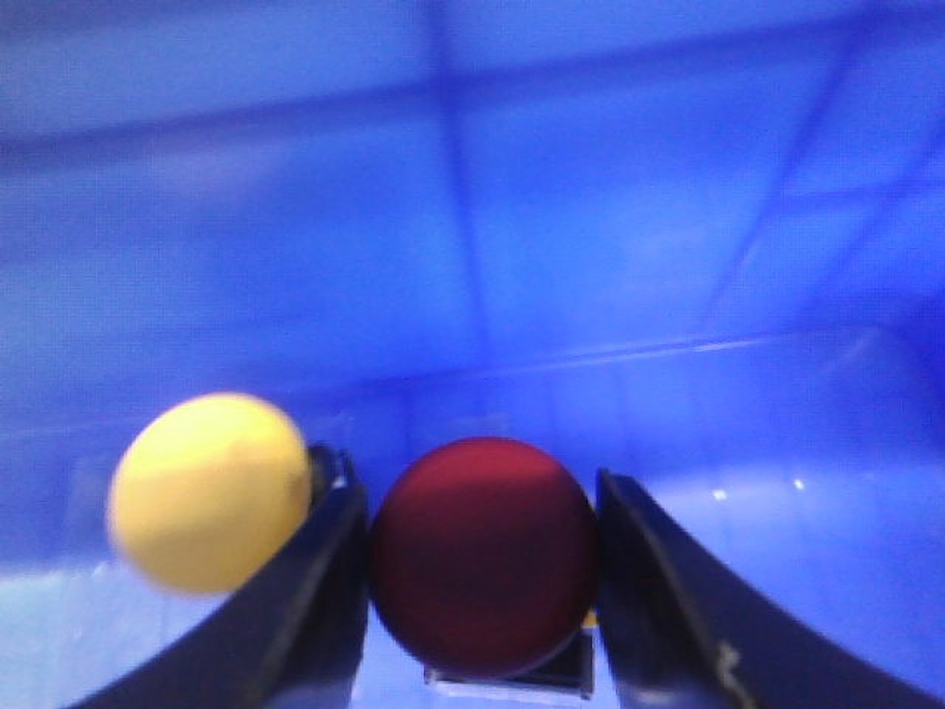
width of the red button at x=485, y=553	0.034 meters
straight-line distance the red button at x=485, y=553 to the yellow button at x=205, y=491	0.059 meters
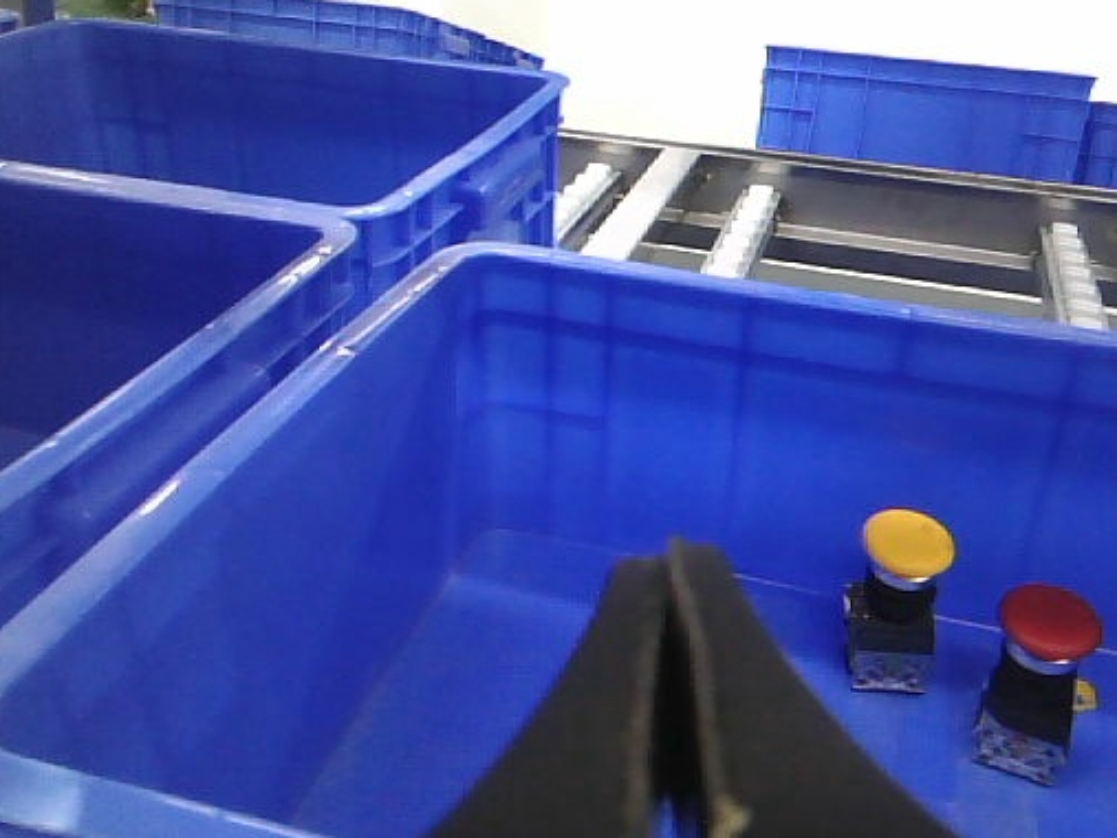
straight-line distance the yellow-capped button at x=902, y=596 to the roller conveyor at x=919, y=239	0.601 meters
